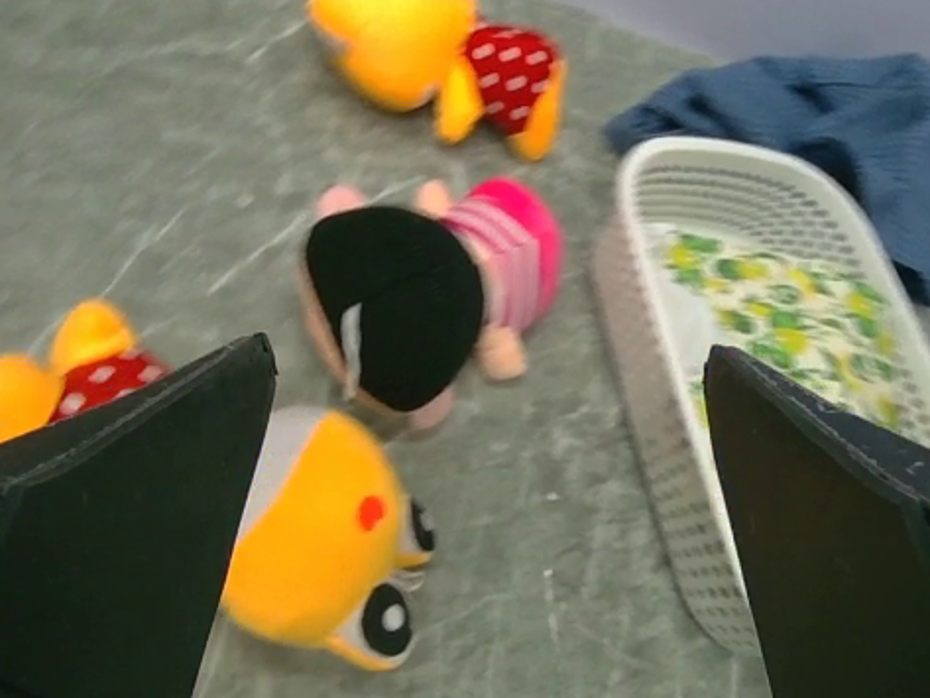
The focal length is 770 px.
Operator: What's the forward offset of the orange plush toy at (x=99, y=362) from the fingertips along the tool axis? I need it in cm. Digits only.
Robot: 10.0
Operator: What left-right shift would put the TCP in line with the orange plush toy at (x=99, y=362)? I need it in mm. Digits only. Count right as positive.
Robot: -182
